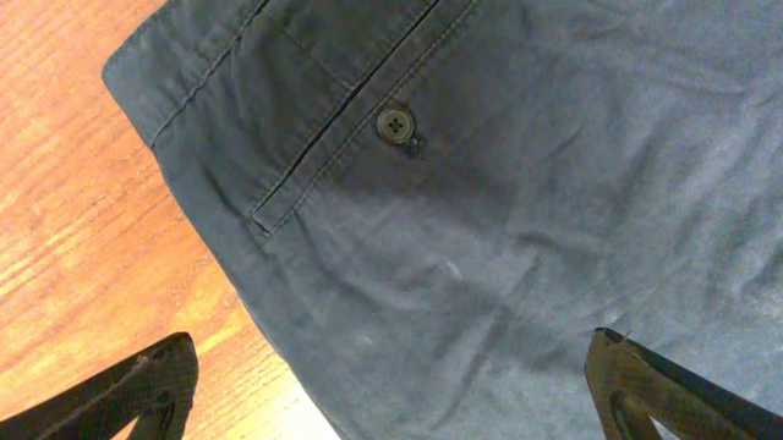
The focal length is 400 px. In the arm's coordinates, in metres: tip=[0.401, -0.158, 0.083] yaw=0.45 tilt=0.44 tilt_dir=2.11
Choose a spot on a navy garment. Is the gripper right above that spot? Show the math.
Navy garment: at (433, 264)
Going straight down, the gripper lands at: (395, 303)
Error right in the picture: about 0.015 m
Error up in the picture: about 0.016 m
Picture right, in the arm's axes = (cos(yaw), sin(yaw)) = (cos(0.45), sin(0.45)) = (0.900, 0.435)
Picture up, in the arm's axes = (-sin(yaw), cos(yaw)) = (-0.435, 0.900)
Move = error right * picture right + error up * picture up = 0.015 * (0.900, 0.435) + 0.016 * (-0.435, 0.900) = (0.007, 0.021) m
Target = tip + move = (0.401, -0.158) + (0.007, 0.021) = (0.408, -0.137) m
Length of the move = sqrt(0.007^2 + 0.021^2) = 0.022 m
Lined up (within 0.02 m)? 0.022 >= 0.02, so no
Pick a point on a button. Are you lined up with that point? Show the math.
Button: at (395, 120)
Going straight down, the gripper lands at: (395, 303)
Error right in the picture: about -0.001 m
Error up in the picture: about 0.076 m
Picture right, in the arm's axes = (cos(yaw), sin(yaw)) = (cos(0.45), sin(0.45)) = (0.900, 0.435)
Picture up, in the arm's axes = (-sin(yaw), cos(yaw)) = (-0.435, 0.900)
Move = error right * picture right + error up * picture up = -0.001 * (0.900, 0.435) + 0.076 * (-0.435, 0.900) = (-0.034, 0.068) m
Target = tip + move = (0.401, -0.158) + (-0.034, 0.068) = (0.367, -0.090) m
Length of the move = sqrt((-0.034)^2 + 0.068^2) = 0.076 m
Lined up (within 0.02 m)? 0.076 >= 0.02, so no
